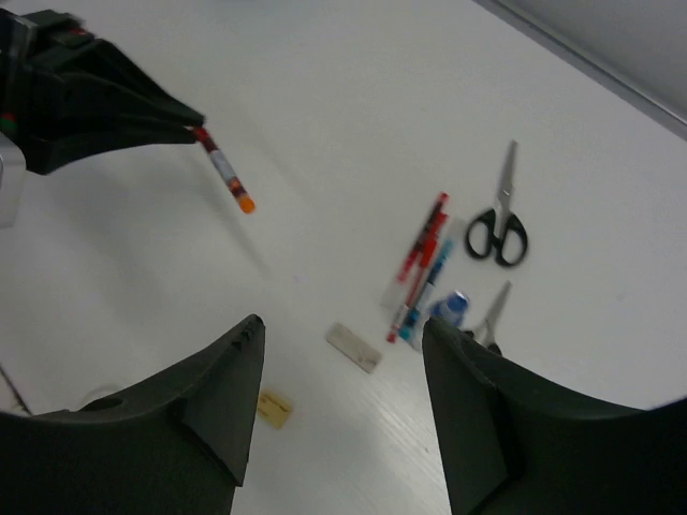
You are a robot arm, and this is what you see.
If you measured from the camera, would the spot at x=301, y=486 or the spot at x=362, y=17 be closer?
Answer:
The spot at x=301, y=486
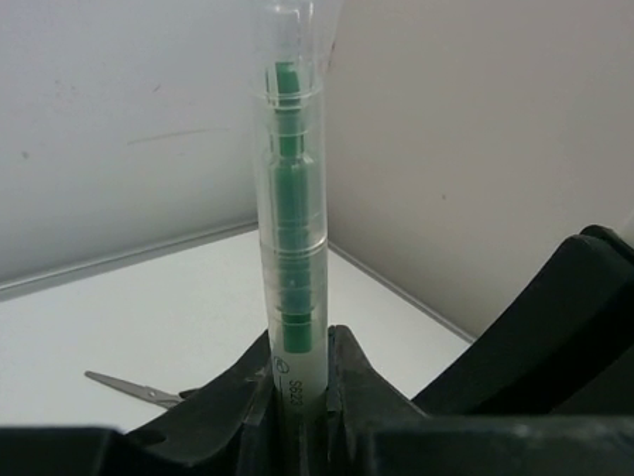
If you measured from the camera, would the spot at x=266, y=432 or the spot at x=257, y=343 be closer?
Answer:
The spot at x=266, y=432
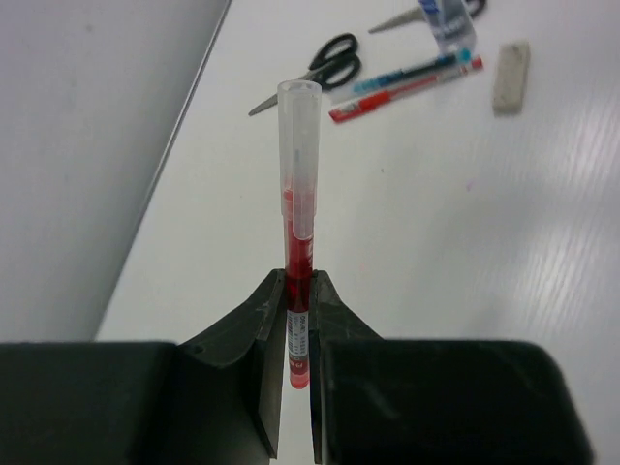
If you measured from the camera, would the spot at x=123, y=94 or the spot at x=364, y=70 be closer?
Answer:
The spot at x=364, y=70
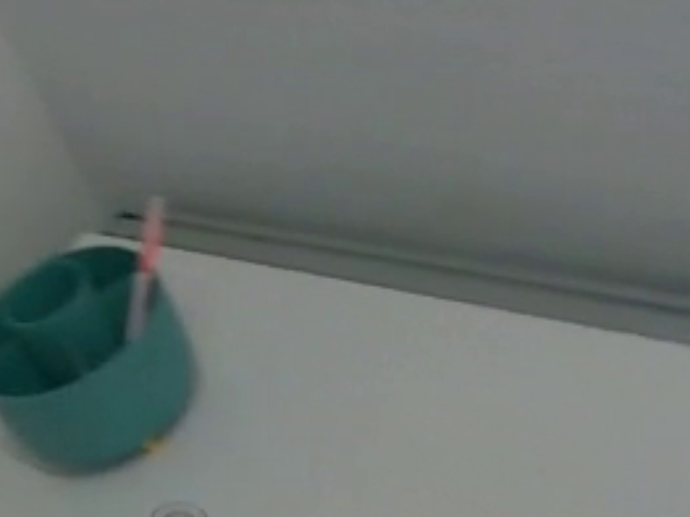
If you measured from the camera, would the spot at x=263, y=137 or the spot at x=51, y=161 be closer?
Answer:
The spot at x=263, y=137
